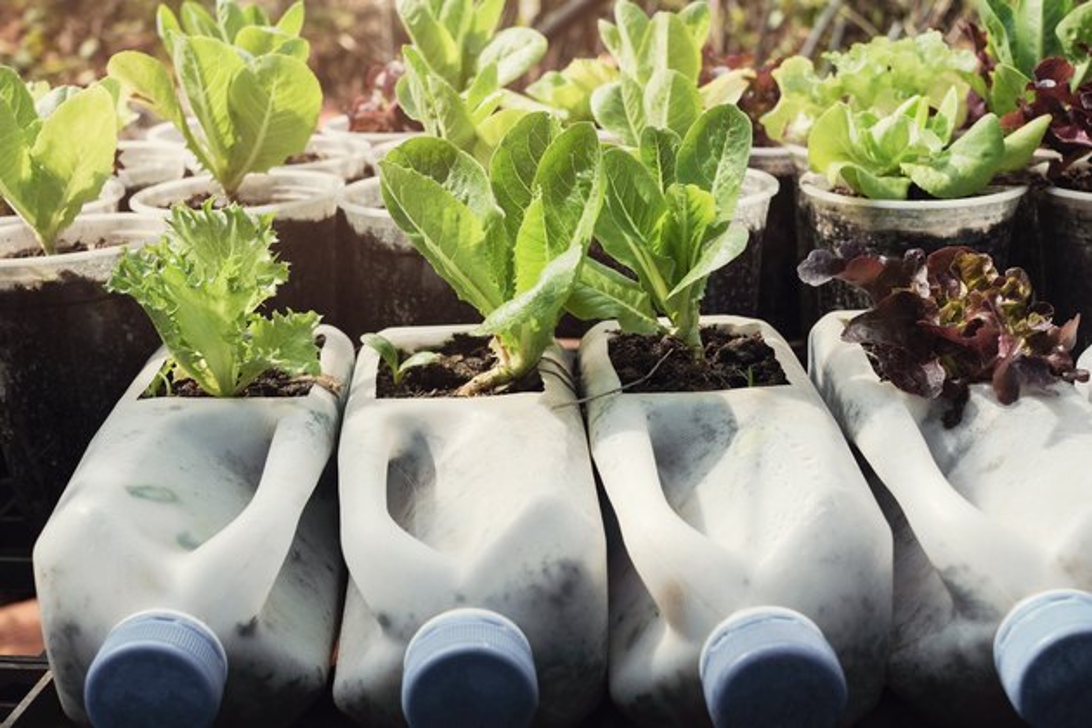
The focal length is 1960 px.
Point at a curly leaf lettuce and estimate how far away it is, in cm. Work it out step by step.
Position in the image: (219, 300)
Edge pixels: (163, 236), (286, 373)
Span in the image = sqrt((286 - 163)**2 + (373 - 236)**2) = 184 px
Real span ~ 6.7 cm
Depth = focal length * real span / span in the image = 1960 * 6.7 / 184 = 71.4 cm
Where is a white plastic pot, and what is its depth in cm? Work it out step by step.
Position in the image: (898, 229)
Edge pixels: (799, 243), (1014, 214)
Span in the image = sqrt((1014 - 799)**2 + (243 - 214)**2) = 217 px
Real span ~ 8.9 cm
Depth = focal length * real span / span in the image = 1960 * 8.9 / 217 = 80.4 cm
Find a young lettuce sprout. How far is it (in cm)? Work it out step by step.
Position in the image: (501, 227)
Edge pixels: (501, 141), (522, 373)
Span in the image = sqrt((522 - 501)**2 + (373 - 141)**2) = 233 px
Real span ~ 8.5 cm
Depth = focal length * real span / span in the image = 1960 * 8.5 / 233 = 71.5 cm
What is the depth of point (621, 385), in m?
0.715
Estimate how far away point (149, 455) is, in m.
0.682
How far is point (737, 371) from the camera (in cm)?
73.7
